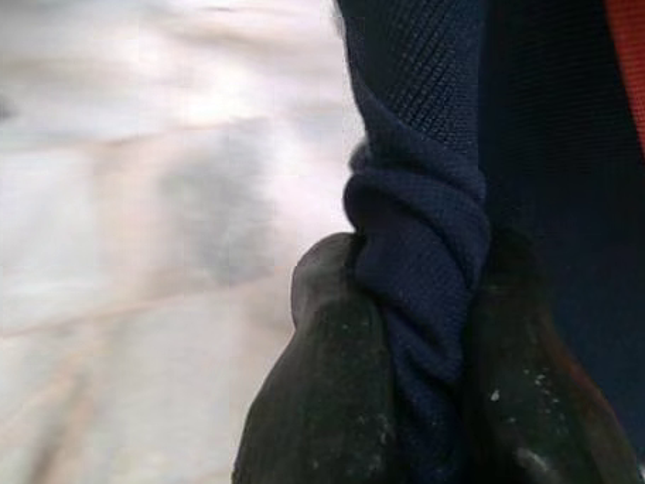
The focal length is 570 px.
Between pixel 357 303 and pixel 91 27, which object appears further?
pixel 91 27

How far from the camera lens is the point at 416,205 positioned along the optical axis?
0.219ft

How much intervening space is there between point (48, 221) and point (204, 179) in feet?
0.707

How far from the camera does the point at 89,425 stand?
0.717 m

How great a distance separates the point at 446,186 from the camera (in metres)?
0.066

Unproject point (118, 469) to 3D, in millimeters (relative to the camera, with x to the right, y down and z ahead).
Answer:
(-249, 279, 712)

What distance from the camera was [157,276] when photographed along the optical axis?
2.542 ft

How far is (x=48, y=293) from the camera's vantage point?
0.775 m

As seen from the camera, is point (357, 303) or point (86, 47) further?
point (86, 47)

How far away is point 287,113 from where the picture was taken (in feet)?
2.735

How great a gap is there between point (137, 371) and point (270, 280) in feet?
0.671

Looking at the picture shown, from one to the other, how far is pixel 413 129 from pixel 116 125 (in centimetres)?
83.0

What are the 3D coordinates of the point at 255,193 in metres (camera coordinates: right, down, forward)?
(-0.092, -0.067, 0.802)

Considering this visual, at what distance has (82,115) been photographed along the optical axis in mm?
833

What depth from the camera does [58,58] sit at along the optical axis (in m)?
0.856

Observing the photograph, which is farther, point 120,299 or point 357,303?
point 120,299

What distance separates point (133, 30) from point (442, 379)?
91.7 cm

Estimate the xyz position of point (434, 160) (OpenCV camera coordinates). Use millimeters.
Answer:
(14, -10, 67)

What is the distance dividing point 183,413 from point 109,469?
0.344 feet

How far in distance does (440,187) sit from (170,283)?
0.742 metres

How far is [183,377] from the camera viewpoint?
0.750 metres
